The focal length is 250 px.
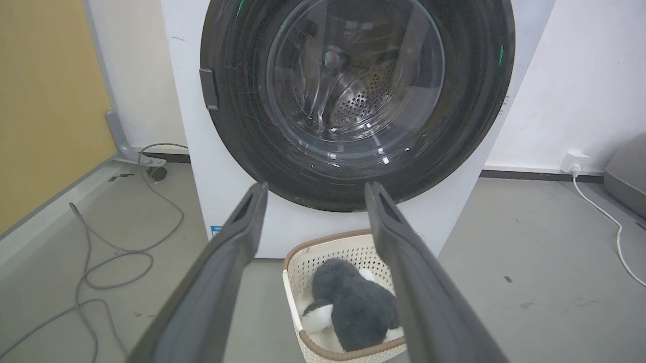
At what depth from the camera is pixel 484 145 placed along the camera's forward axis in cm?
49.2

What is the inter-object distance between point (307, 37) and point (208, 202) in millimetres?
394

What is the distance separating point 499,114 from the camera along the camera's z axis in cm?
45.6

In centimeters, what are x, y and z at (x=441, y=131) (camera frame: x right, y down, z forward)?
(22.1, -8.1, 45.3)

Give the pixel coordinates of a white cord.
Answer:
[618,237]

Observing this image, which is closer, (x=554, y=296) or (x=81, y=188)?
(x=554, y=296)

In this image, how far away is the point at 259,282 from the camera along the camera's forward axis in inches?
24.58

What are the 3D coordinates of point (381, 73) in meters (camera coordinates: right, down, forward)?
(0.113, -0.194, 0.462)

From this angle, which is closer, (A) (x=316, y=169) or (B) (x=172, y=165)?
(A) (x=316, y=169)

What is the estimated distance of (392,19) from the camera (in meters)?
0.396

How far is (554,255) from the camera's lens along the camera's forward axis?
76.6 centimetres

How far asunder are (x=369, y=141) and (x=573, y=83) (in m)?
1.060

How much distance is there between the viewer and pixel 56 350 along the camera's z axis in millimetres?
450

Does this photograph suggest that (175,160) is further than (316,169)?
Yes

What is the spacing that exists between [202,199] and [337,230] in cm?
31.7

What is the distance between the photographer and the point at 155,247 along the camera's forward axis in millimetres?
688

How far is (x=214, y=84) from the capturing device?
14.79 inches

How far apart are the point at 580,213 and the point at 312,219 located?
1.161 m
